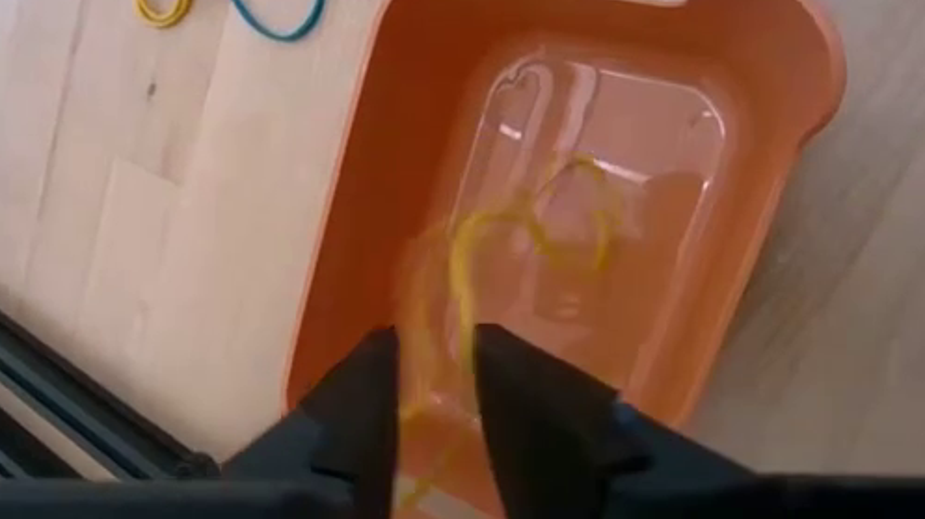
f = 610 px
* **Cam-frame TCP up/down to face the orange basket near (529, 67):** Up.
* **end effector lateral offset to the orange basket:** Right: 39 millimetres.
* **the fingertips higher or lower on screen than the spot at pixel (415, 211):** Lower.
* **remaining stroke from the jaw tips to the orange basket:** 106 millimetres.
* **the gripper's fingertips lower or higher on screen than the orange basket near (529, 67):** Lower.
